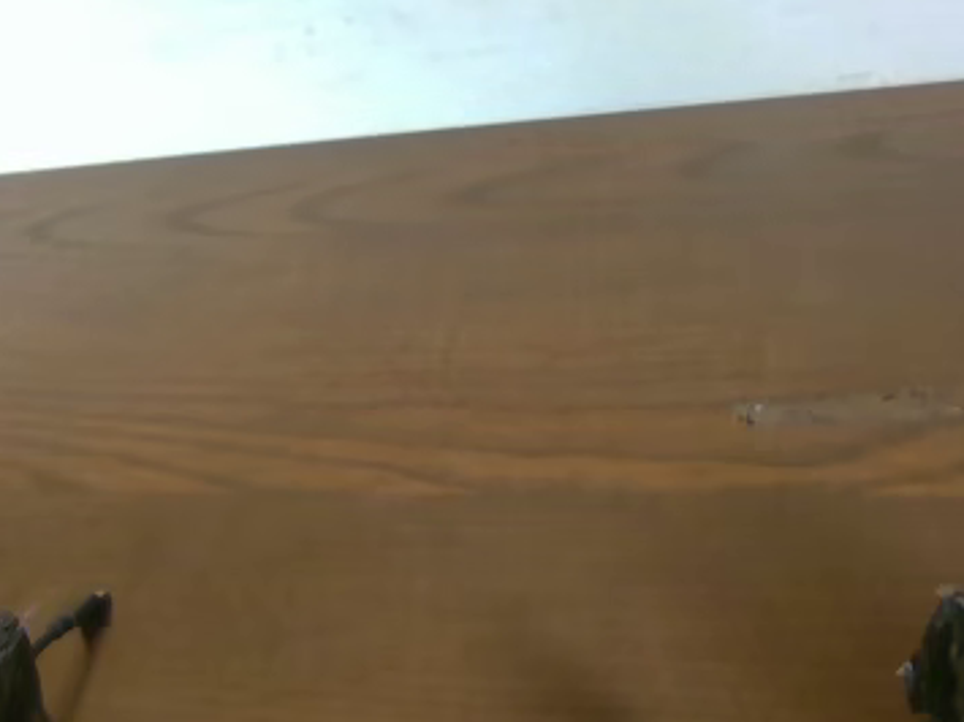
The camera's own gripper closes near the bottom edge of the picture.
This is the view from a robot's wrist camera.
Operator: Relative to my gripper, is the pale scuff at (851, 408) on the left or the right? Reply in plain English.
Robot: Right, I think.
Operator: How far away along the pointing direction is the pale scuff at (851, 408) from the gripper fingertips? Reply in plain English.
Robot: Roughly 22.6 centimetres ahead of the tips.
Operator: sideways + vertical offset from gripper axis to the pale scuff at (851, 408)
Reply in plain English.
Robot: Shift 14.8 centimetres right and 7.9 centimetres down.
